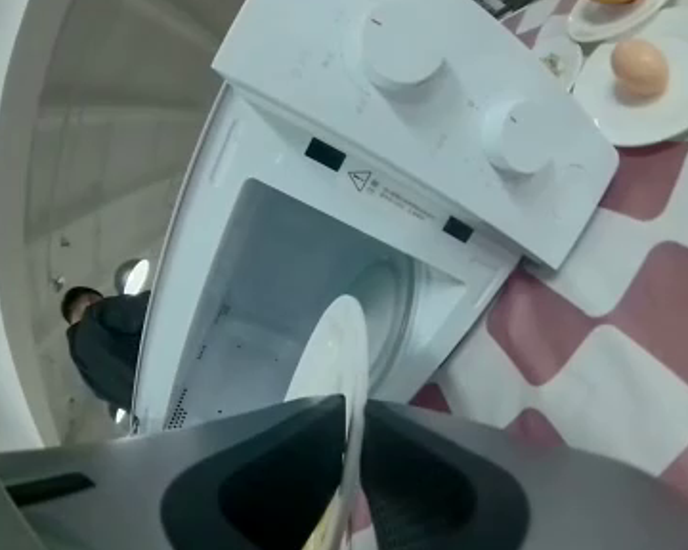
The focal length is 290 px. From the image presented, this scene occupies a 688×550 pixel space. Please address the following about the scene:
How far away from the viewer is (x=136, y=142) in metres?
2.927

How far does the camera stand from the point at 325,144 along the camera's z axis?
0.504ft

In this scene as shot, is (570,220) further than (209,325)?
No

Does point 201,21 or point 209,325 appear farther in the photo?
point 201,21

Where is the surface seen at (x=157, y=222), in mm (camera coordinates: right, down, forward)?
(-2979, -784, 4110)

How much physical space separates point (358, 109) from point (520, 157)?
0.264 feet

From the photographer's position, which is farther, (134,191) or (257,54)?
(134,191)

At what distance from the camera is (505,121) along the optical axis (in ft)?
0.355

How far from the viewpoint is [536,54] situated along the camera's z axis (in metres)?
0.261

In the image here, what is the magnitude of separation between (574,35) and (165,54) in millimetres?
3965

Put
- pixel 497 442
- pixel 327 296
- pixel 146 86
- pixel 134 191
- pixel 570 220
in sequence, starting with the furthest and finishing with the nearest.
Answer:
1. pixel 134 191
2. pixel 146 86
3. pixel 327 296
4. pixel 570 220
5. pixel 497 442

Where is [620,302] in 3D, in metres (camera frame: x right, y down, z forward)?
(0.165, 0.021, 0.133)

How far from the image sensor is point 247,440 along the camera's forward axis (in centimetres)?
7.1

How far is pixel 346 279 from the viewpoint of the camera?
481 mm

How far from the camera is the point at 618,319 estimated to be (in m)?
0.131

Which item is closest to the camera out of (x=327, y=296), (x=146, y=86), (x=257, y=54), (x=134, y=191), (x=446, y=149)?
(x=257, y=54)

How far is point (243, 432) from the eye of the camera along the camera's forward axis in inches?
2.93

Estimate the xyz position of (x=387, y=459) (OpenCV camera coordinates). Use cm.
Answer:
(1.4, 6.2, 8.8)

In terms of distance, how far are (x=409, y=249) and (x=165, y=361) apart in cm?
21.2

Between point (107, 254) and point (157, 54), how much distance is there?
8.648 ft

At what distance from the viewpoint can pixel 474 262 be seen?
201 millimetres

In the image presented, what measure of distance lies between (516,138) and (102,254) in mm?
4524

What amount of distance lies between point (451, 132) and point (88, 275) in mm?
4452
